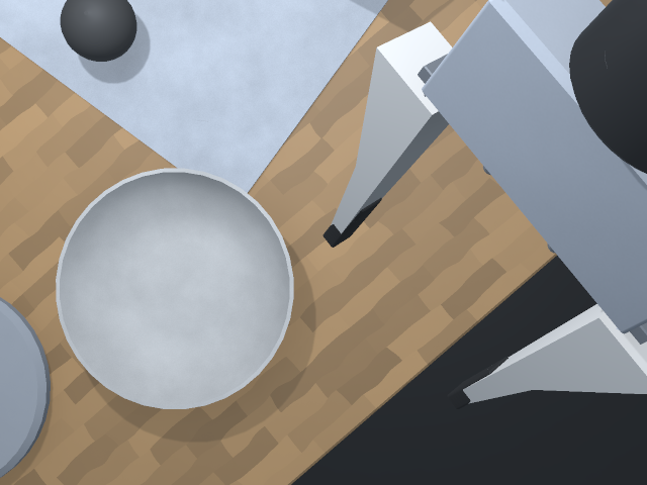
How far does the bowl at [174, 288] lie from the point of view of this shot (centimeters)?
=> About 64.2 cm
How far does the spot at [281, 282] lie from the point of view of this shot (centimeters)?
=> About 61.4 cm
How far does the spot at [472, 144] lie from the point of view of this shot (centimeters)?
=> About 27.1 cm
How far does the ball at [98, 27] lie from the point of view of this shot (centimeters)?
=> About 59.6 cm
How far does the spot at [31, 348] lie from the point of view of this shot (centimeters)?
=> About 63.6 cm
